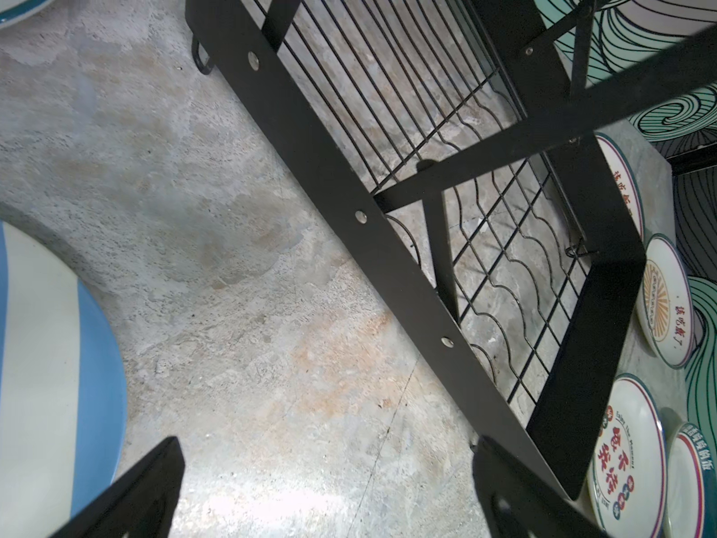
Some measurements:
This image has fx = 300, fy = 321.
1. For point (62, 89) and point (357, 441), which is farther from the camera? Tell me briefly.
point (357, 441)
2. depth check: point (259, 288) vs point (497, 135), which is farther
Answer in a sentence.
Point (259, 288), it's more distant.
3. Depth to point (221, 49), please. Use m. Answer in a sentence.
The depth is 0.164m.
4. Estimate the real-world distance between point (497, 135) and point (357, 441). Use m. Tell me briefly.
Estimated: 0.204m.
